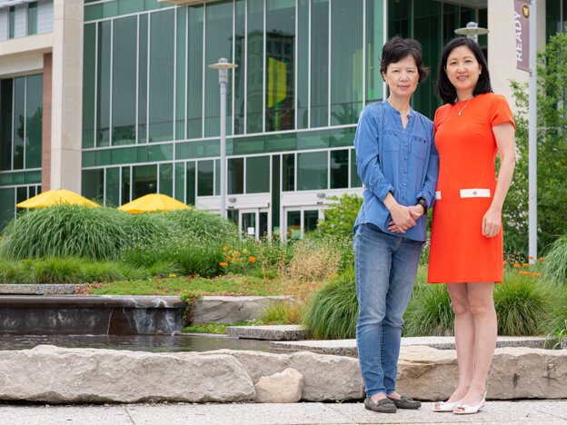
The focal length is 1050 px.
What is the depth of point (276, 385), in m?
6.070
